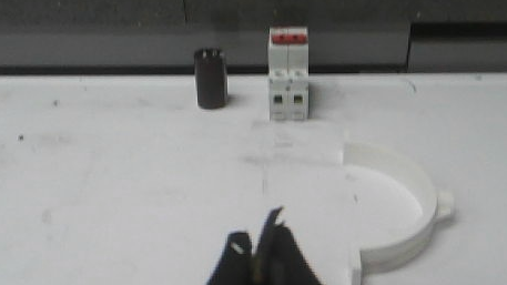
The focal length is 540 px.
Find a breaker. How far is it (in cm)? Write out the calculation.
Location: (289, 43)
Edges: (289, 28), (289, 119)
Span in pixels = 119 − 28 = 91 px
True span ≈ 8.2 cm
Distance = focal length × true span ÷ span in pixels = 540 × 8.2 ÷ 91 = 48.7 cm
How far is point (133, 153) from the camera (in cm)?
46.1
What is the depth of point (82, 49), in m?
0.583
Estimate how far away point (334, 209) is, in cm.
39.1
